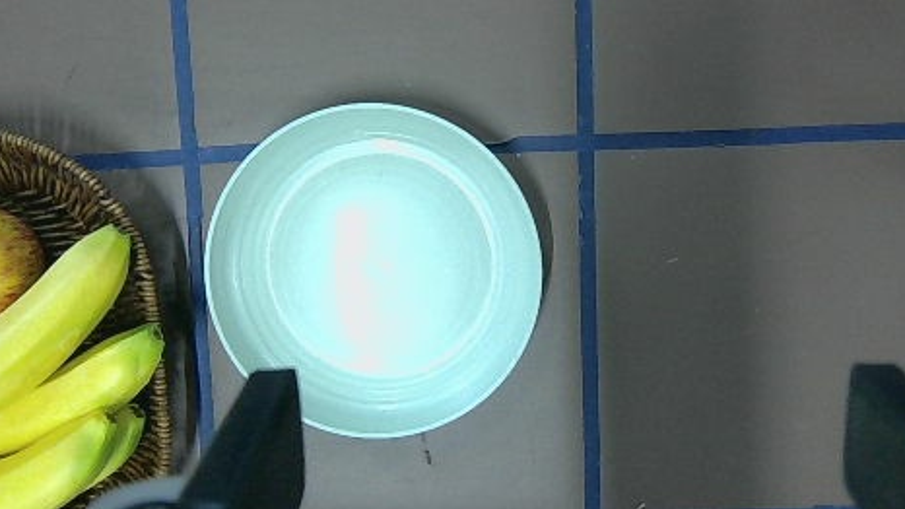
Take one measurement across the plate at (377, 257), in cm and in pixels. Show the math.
True span ≈ 19.8 cm
Opposite edges: (240, 165), (511, 370)
Span in pixels = √((511 − 240)² + (370 − 165)²) = 340 px
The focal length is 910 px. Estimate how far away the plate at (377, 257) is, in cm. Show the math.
Depth = focal length × true span ÷ span in pixels = 910 × 19.8 ÷ 340 = 53.0 cm
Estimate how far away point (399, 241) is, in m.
0.545
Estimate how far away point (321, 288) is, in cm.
54.7
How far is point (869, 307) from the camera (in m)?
0.550
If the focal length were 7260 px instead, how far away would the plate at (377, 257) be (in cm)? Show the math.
Depth = focal length × true span ÷ span in pixels = 7260 × 19.8 ÷ 340 = 422.8 cm
